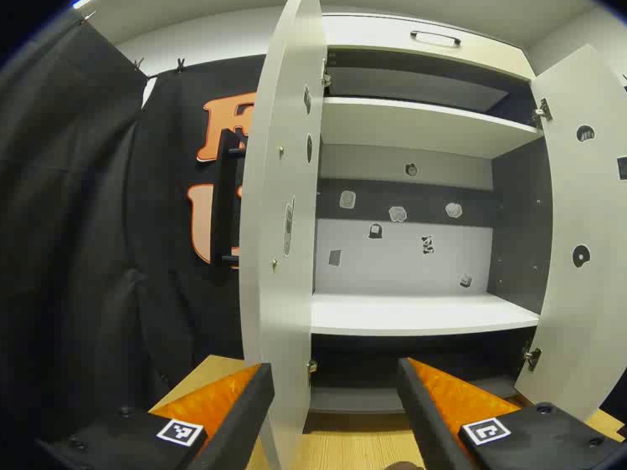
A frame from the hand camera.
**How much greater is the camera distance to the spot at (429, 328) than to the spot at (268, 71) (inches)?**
9.1 in.

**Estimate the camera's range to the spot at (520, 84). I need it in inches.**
16.5 in.

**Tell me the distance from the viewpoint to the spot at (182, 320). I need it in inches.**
37.6 in.

